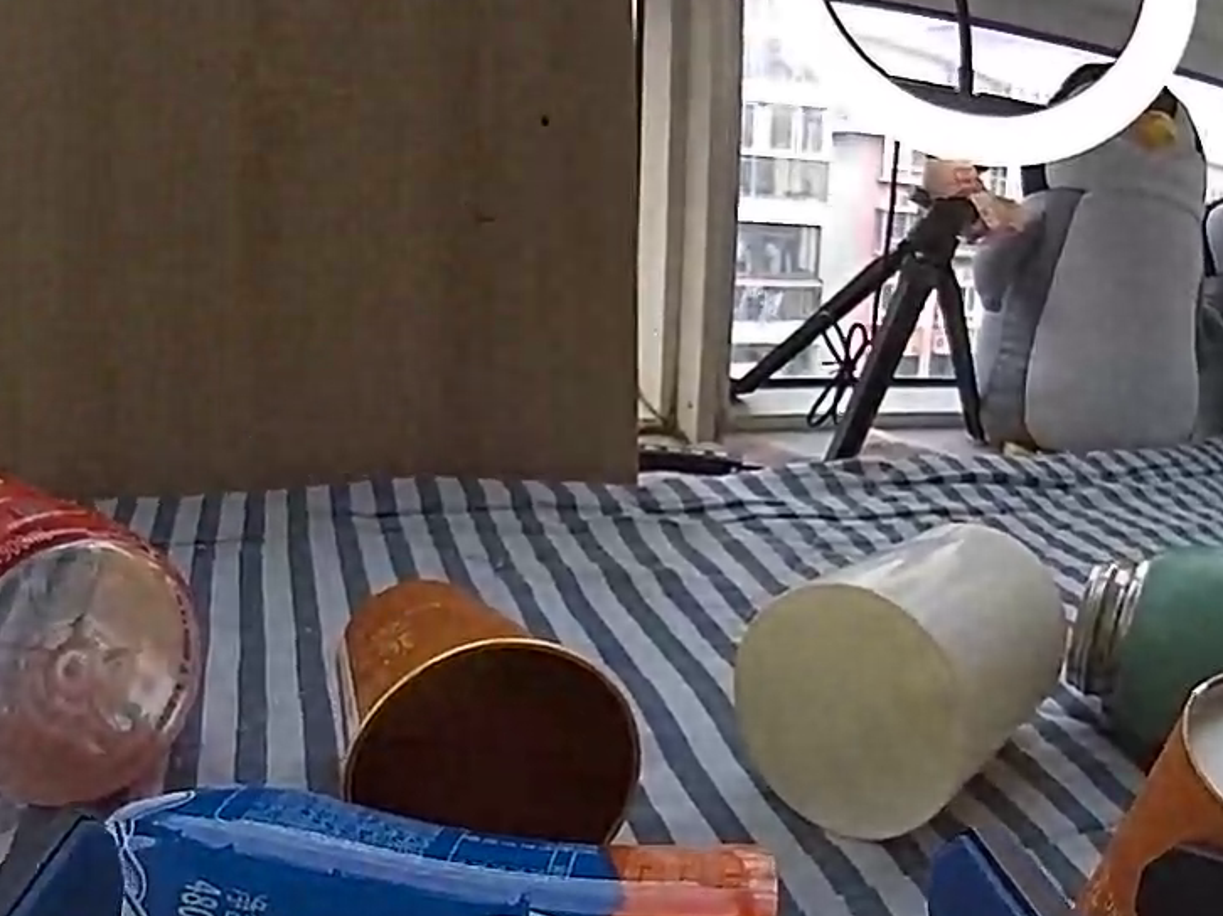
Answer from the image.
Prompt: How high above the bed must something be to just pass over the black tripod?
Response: 149 millimetres.

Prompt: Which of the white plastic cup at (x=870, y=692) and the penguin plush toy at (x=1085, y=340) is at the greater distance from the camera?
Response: The penguin plush toy.

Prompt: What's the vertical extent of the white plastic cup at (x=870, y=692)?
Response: 70 millimetres.

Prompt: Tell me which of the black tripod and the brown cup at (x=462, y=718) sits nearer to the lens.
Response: The brown cup.

